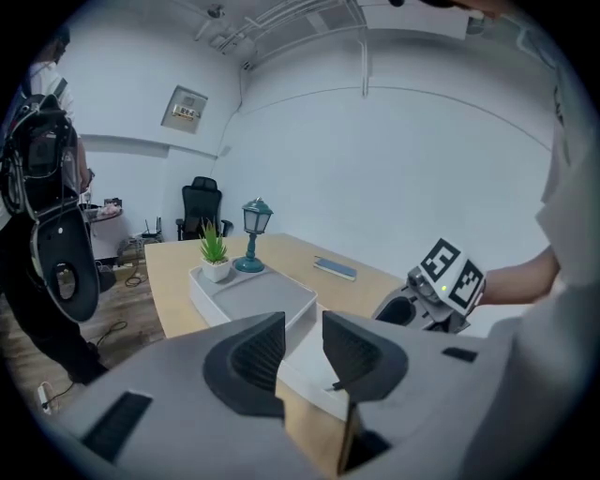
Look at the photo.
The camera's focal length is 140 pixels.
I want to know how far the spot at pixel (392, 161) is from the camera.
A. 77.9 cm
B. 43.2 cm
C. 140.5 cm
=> A. 77.9 cm
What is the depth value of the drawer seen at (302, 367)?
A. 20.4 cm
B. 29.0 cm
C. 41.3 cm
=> A. 20.4 cm
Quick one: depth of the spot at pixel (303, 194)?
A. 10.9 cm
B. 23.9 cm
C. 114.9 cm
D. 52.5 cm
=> C. 114.9 cm
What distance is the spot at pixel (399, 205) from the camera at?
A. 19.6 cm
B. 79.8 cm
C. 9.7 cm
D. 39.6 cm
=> B. 79.8 cm
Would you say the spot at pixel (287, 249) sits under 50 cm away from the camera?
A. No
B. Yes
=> A. No
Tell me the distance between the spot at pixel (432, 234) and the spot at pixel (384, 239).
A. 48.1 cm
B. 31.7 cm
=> B. 31.7 cm
